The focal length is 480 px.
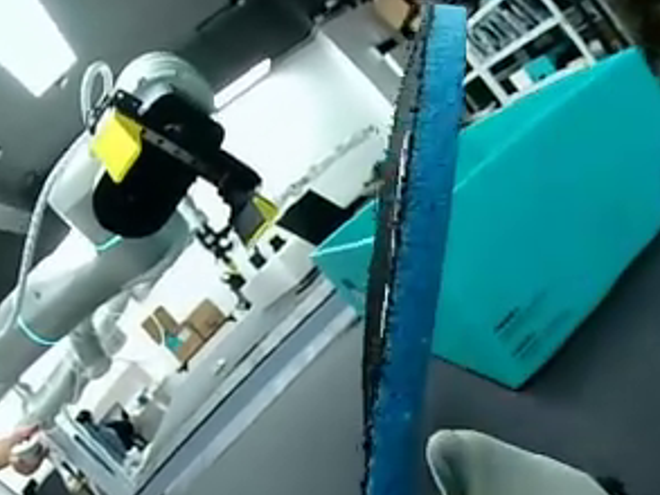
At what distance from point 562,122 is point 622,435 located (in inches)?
8.79

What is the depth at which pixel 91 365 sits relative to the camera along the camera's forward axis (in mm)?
1556

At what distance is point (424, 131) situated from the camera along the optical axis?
0.242 ft

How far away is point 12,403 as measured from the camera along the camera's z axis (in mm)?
1658

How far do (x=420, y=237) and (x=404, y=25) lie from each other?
5139mm

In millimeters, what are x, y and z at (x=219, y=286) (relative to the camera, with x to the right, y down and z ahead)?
(-1061, 344, 4485)

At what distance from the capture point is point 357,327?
0.740 m

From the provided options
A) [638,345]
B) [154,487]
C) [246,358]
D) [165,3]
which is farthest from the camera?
[165,3]

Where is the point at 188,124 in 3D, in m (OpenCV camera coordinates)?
(-0.103, -0.094, 0.330)

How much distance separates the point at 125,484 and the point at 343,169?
3582mm

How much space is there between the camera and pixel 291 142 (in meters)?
4.799

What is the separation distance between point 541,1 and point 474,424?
128.61 inches

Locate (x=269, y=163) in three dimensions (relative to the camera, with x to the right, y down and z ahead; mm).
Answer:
(-618, -872, 4751)

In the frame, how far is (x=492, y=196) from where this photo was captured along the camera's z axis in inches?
11.68

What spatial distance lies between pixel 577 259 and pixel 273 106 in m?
4.822

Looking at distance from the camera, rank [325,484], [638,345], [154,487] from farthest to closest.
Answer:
[154,487]
[325,484]
[638,345]

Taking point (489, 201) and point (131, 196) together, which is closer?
point (489, 201)

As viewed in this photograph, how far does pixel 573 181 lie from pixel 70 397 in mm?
1932

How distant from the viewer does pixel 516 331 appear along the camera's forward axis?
0.983ft

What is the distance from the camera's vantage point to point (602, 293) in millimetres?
317

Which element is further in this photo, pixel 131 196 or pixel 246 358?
pixel 246 358

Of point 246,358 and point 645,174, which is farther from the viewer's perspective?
point 246,358

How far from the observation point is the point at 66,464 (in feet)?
5.896
